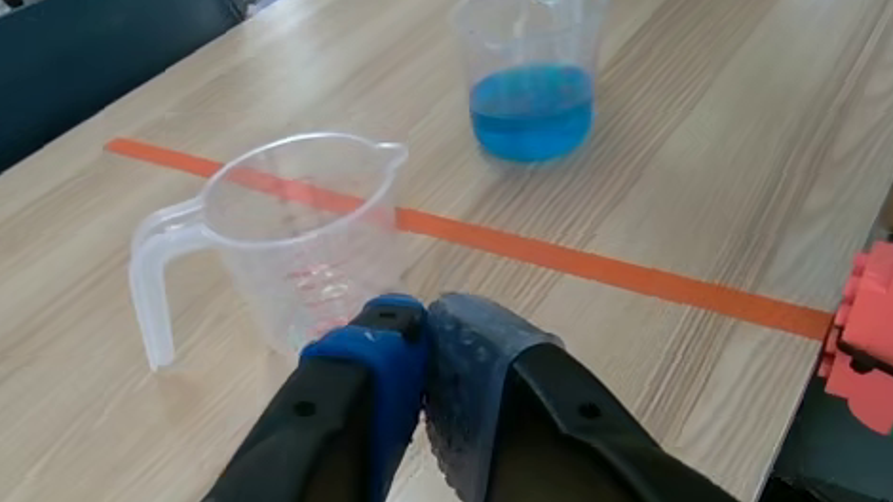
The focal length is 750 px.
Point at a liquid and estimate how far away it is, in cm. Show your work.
Location: (531, 111)
Endpoints: (472, 113), (591, 113)
Size in the image = 591 - 472 = 119 px
True size ~ 7.3 cm
Distance from the camera = focal length * true size / size in the image = 750 * 7.3 / 119 = 46.0 cm
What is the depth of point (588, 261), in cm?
39.6
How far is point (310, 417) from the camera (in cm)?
9.0
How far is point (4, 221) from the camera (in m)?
0.56
